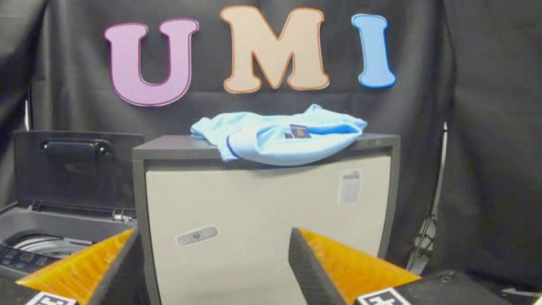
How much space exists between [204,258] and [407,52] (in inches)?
41.03

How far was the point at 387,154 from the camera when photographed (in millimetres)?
424

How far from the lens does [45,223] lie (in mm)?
548

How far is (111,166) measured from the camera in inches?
23.91

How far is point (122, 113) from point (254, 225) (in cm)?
66.9

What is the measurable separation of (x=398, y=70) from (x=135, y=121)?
94.0 cm

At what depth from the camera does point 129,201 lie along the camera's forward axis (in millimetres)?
624

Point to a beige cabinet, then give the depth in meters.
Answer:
(262,278), 0.426 meters

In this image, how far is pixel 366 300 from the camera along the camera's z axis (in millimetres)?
83

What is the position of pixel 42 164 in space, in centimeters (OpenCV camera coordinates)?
(-53.4, 5.8, 56.3)

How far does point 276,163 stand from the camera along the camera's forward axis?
14.24 inches

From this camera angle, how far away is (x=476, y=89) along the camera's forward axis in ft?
3.224

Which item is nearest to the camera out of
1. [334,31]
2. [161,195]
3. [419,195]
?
[161,195]

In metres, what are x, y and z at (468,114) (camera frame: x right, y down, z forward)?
(0.829, -0.136, 1.040)

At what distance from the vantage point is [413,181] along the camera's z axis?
1.139 meters

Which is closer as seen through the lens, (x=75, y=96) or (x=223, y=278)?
(x=223, y=278)

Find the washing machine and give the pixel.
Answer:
[34, 242]

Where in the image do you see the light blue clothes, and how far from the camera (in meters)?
(281, 135), 0.380 meters

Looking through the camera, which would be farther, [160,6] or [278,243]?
[160,6]

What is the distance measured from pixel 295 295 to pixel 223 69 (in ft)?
2.355
